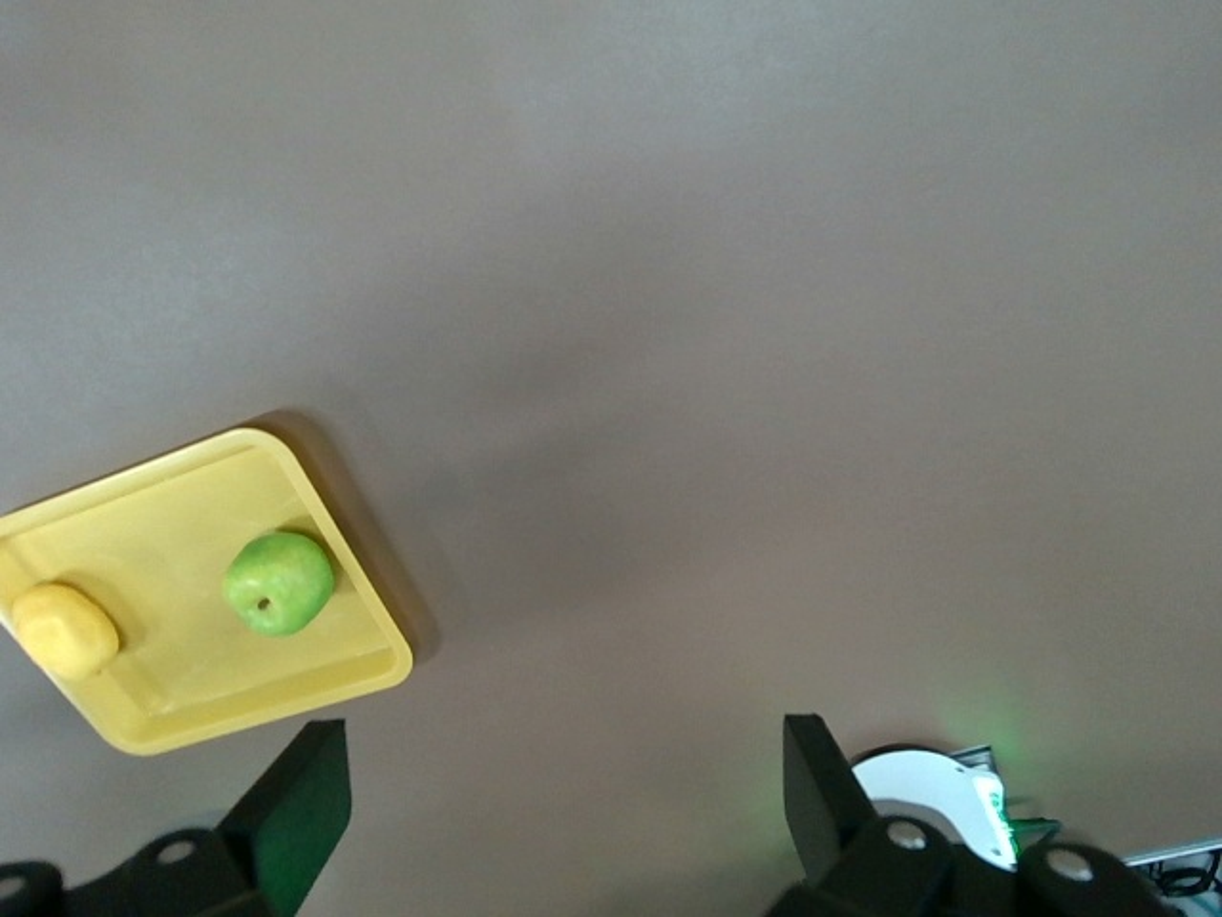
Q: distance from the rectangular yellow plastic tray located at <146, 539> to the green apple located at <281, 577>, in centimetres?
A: 16.6
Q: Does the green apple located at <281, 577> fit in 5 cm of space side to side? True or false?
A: False.
